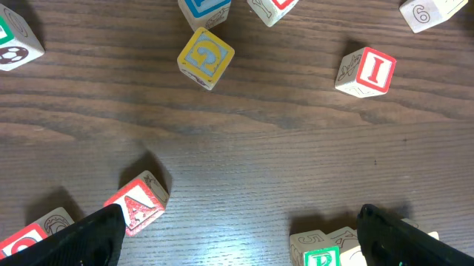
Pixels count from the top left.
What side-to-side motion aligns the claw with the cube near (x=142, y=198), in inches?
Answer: 2.5 left
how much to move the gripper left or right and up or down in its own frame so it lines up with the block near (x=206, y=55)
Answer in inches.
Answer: 0.9 left / 1.9 up
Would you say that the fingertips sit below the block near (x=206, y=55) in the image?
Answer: yes
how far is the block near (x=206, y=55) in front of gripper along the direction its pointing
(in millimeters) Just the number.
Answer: 102
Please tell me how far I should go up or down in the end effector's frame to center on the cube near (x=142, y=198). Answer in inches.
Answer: 1.5 down
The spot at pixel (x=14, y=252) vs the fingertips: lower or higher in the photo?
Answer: lower
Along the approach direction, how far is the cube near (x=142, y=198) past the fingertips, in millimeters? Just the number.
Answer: 54
